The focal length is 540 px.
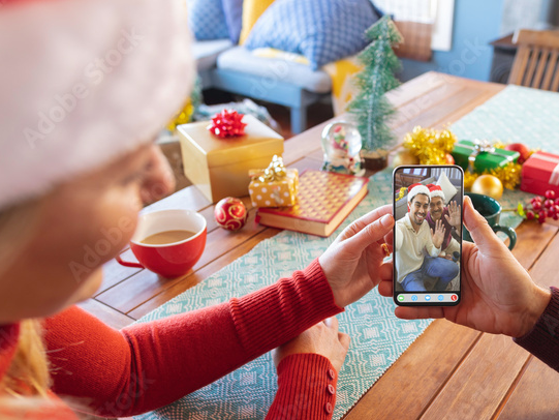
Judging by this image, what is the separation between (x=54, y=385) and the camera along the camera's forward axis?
27.8 inches

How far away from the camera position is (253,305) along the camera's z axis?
762 mm

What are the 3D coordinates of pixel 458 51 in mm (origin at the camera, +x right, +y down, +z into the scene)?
(1220, -1070, 3628)

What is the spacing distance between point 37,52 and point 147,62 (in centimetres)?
7

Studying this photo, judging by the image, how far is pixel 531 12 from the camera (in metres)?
3.15

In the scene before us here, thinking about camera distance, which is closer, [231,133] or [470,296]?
[470,296]

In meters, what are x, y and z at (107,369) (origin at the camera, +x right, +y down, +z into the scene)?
(-0.21, 0.20, 0.70)

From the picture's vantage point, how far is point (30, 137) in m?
0.34

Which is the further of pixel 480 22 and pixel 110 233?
pixel 480 22

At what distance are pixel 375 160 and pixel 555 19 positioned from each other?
2142 mm

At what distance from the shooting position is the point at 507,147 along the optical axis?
3.89 ft

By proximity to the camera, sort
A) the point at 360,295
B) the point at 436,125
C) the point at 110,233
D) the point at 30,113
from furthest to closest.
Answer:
the point at 436,125 > the point at 360,295 > the point at 110,233 > the point at 30,113

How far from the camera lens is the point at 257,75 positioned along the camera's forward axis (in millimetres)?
3557

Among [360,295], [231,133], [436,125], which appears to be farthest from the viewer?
[436,125]

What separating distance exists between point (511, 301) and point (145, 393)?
50 cm

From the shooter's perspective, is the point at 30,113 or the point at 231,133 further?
the point at 231,133

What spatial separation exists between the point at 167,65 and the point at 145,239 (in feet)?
1.96

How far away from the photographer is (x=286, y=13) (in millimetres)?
3554

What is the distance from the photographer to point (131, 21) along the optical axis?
37 centimetres

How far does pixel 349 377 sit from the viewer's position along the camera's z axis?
69cm

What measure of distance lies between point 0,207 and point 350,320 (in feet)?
1.80

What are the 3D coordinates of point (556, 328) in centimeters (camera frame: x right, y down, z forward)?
(35, 15, 63)

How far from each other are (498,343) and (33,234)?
0.59 metres
